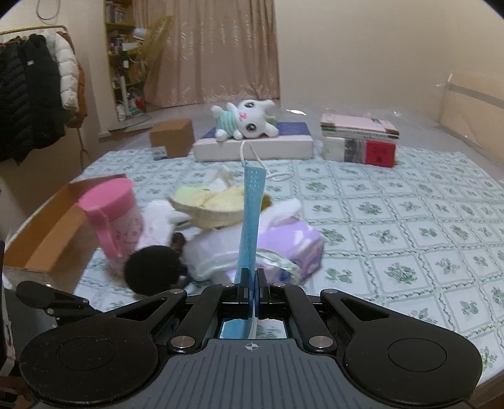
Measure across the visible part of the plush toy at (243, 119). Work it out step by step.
Real size ≈ 15.5 cm
Edges: (216, 122), (269, 117)
Size in pixels = √((269 − 216)² + (122 − 117)²) = 53 px
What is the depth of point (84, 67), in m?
1.199
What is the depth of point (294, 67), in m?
1.232
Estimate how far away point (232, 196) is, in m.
0.328
